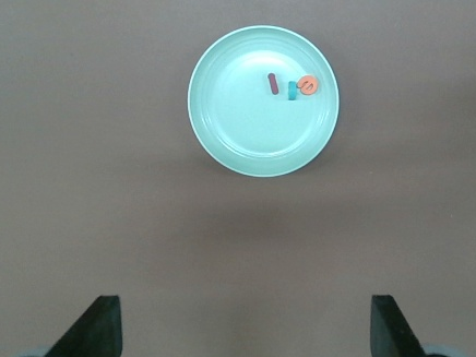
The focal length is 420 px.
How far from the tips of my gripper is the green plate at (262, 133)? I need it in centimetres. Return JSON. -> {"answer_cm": 42.0}
